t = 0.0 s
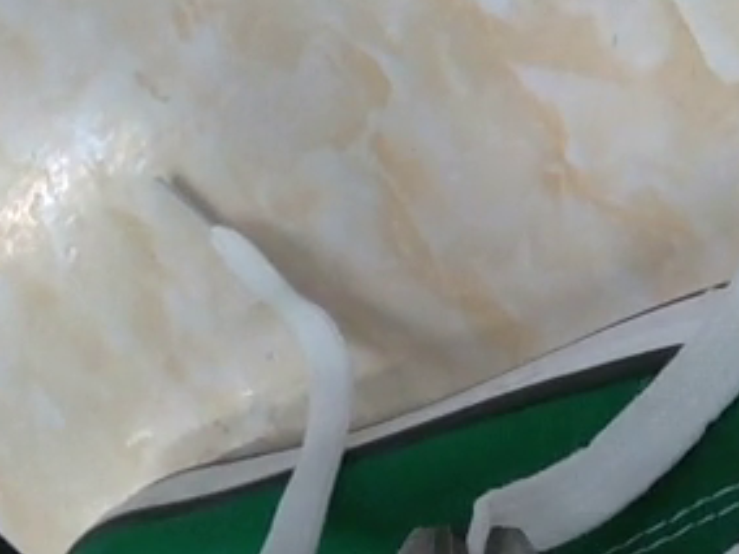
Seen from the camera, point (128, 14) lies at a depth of 24.2 cm.
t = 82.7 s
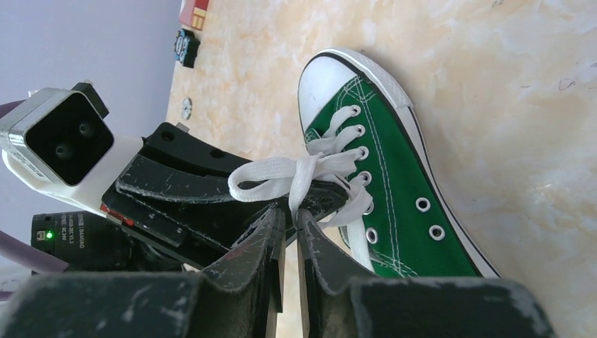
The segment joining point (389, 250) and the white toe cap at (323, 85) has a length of 13.1 cm.
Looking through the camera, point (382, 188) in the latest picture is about 18.6 cm away.
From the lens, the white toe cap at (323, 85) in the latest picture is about 23.8 cm away.
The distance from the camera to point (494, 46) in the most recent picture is 18.8 cm.
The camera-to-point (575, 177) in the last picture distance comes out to 15.8 cm.
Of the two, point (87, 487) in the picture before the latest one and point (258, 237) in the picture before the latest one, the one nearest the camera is point (258, 237) in the picture before the latest one.
